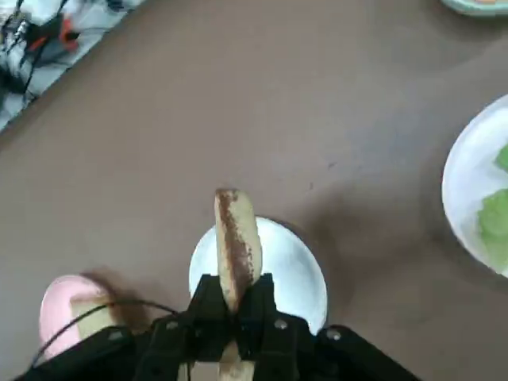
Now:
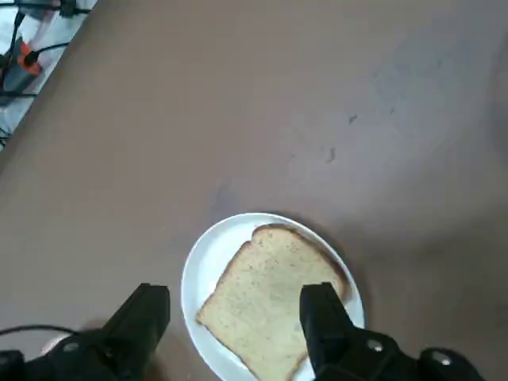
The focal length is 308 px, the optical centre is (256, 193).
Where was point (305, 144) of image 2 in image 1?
[292, 174]
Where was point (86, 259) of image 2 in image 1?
[97, 219]
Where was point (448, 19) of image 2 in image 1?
[410, 112]
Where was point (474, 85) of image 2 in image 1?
[416, 165]
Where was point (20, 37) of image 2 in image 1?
[62, 12]
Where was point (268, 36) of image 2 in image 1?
[281, 83]
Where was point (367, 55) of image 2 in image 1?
[350, 121]
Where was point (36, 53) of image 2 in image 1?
[77, 34]
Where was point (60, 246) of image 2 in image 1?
[75, 203]
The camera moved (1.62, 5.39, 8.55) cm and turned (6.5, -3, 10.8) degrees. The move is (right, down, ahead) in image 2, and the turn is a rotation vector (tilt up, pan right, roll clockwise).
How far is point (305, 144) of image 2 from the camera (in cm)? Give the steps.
In image 1: (292, 174)
Lens distortion: small
With the camera's turn undone = (292, 174) rotated by (-6.5, 3, -10.8) degrees = (307, 201)
Parallax in y = 201 − 144 = 57 px
Pixels from centre = 201 − 193 = 8 px
Depth = (focal length × move down − pixels from centre × move ahead) ÷ parallax = (308 × 5.39 − 8 × 8.55) ÷ 57 = (1660.12 − 68.4) ÷ 57 = 1591.72 ÷ 57 = 27.9 cm
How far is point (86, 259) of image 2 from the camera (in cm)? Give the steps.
In image 1: (97, 219)
Lens distortion: small
With the camera's turn undone = (97, 219) rotated by (-6.5, 3, -10.8) degrees = (125, 281)
Parallax in x = 125 − 86 = 39 px
Pixels from centre = 125 − 256 = -131 px
Depth = (focal length × move right − pixels from centre × move ahead) ÷ parallax = (308 × 1.62 − (-131) × 8.55) ÷ 39 = (498.96 − (-1120.05)) ÷ 39 = 1619.01 ÷ 39 = 41.5 cm
